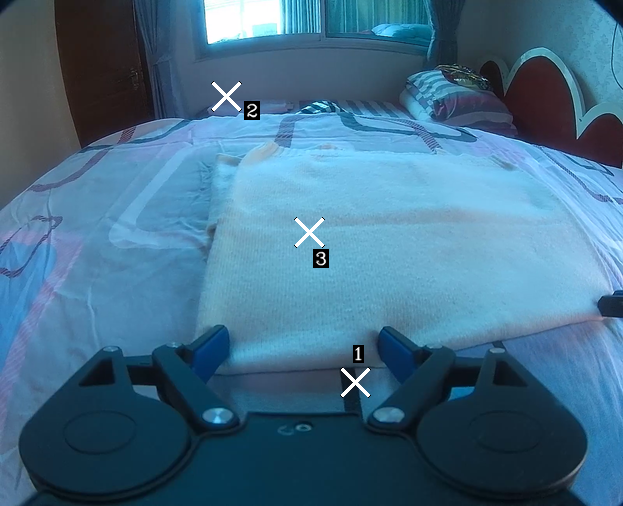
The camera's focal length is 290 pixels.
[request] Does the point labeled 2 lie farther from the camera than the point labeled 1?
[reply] yes
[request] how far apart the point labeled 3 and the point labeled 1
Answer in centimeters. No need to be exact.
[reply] Around 12 cm, point to point.
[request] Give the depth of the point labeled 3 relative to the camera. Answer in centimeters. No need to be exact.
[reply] Roughly 21 cm.
